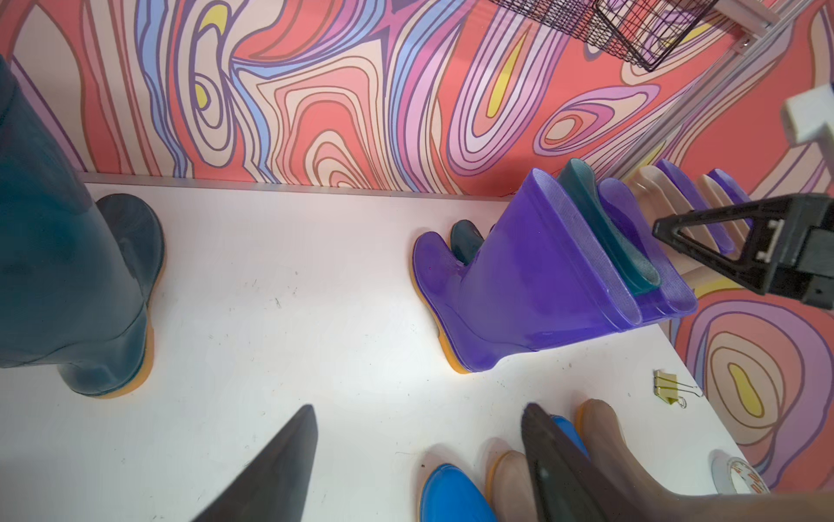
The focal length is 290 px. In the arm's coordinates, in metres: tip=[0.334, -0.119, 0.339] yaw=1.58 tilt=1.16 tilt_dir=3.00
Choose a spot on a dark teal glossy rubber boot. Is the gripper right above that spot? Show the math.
Dark teal glossy rubber boot: at (82, 252)
Going straight down, the gripper lands at: (323, 479)
Offset right in the image ≈ -0.213 m
Offset up in the image ≈ 0.116 m
Image right, in the arm's axes = (cos(yaw), sin(yaw)) = (cos(1.58), sin(1.58)) = (-0.009, 1.000)
Image up, in the arm's axes = (-sin(yaw), cos(yaw)) = (-1.000, -0.009)
Move = offset right × image right + offset up × image up = -0.213 × (-0.009, 1.000) + 0.116 × (-1.000, -0.009) = (-0.114, -0.214) m
Goal = tip + move = (0.334, -0.119) + (-0.114, -0.214) = (0.220, -0.333) m
Distance to move = √((-0.114)² + (-0.214)²) = 0.242 m
Lined up (within 0.02 m)? 0.242 ≥ 0.02, so no
